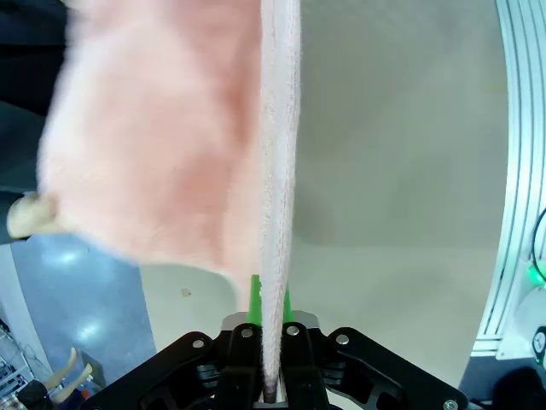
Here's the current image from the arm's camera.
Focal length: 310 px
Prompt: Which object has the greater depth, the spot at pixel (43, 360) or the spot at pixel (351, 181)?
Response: The spot at pixel (43, 360)

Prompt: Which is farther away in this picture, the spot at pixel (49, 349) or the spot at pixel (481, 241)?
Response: The spot at pixel (49, 349)

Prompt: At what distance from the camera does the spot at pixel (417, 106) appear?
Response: Around 352 mm

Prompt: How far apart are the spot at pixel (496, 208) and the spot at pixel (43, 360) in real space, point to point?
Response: Around 4159 mm

